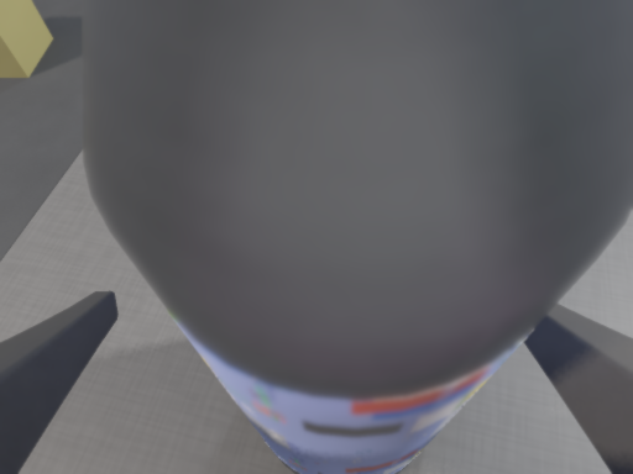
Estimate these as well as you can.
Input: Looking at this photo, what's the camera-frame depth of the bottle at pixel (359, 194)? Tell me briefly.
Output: That's 2.7 cm.
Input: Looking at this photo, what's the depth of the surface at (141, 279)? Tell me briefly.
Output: That's 17.5 cm.
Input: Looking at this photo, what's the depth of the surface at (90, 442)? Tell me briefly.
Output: That's 14.3 cm.
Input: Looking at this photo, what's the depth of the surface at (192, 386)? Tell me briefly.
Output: That's 15.1 cm.
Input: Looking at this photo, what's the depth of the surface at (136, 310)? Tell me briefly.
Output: That's 16.7 cm.
